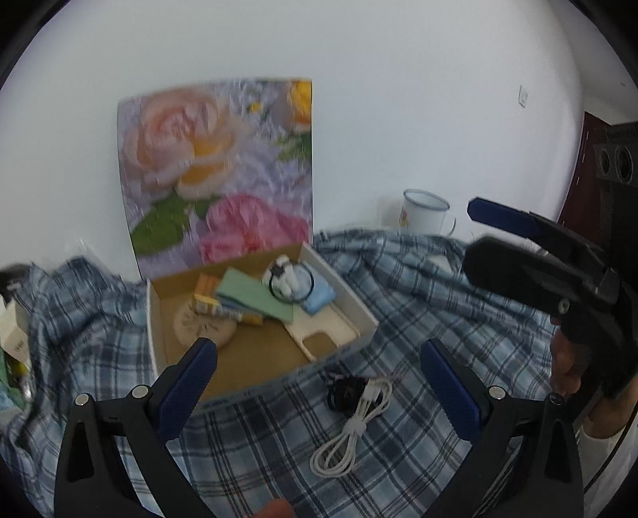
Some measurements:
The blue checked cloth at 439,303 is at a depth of 34 centimeters.
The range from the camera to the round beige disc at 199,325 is 26 centimeters.
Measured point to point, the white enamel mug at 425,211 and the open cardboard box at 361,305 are 27 centimeters apart.
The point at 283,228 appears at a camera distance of 38 centimeters.
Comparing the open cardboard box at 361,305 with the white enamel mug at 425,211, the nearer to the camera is the open cardboard box.
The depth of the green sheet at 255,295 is 28 centimeters.
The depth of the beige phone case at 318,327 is 30 centimeters.
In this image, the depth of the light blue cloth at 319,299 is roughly 30 centimeters.
